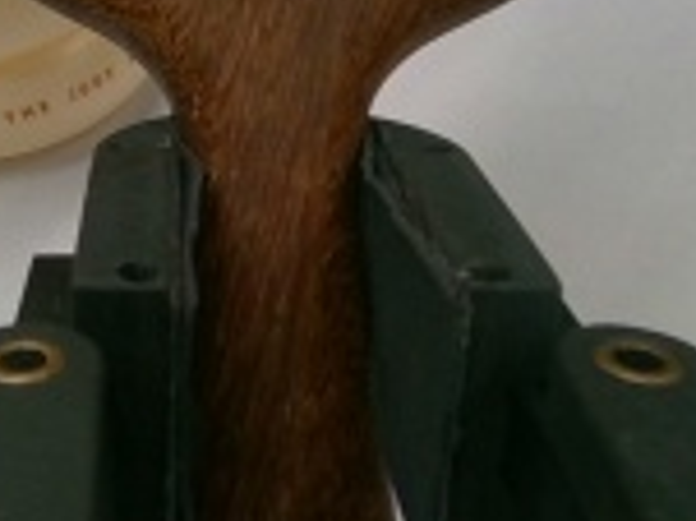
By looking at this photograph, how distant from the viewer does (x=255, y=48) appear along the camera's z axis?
0.286 ft

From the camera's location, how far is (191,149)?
0.09m

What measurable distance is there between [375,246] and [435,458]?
0.02 metres

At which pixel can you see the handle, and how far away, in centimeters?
(278, 288), 8.9 centimeters

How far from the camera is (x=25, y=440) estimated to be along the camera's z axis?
61mm

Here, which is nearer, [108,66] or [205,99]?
[205,99]

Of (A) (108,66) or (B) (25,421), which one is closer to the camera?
(B) (25,421)

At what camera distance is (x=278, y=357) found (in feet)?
0.29

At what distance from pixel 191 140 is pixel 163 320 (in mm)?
22

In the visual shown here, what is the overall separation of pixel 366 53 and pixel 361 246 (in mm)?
17

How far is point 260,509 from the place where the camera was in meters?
0.09

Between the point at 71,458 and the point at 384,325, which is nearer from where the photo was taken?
the point at 71,458

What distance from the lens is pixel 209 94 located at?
88 mm

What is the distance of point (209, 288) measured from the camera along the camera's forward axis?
0.09 metres

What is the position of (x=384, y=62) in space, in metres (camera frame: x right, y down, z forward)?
(0.003, -0.018, 0.092)

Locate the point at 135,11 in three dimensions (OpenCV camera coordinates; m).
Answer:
(-0.019, -0.022, 0.086)

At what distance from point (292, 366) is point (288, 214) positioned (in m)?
0.01

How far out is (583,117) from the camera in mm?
272
